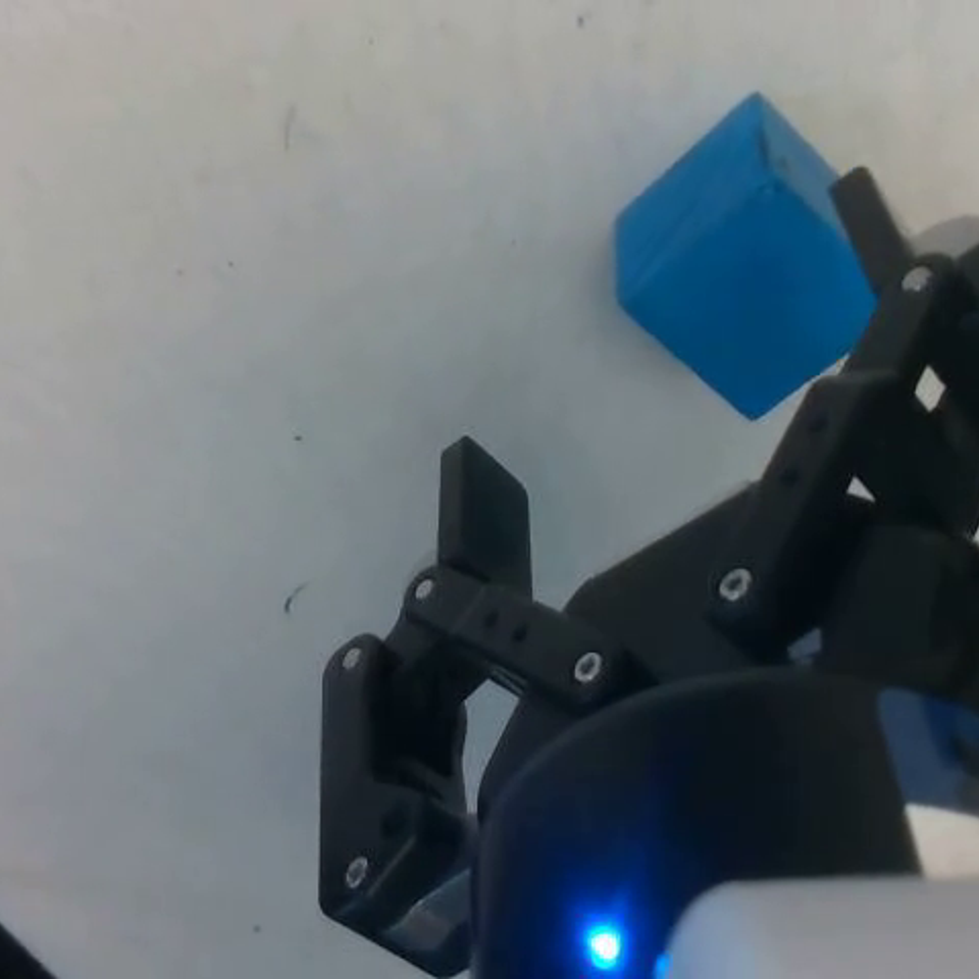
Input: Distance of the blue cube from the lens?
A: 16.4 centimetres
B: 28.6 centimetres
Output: B
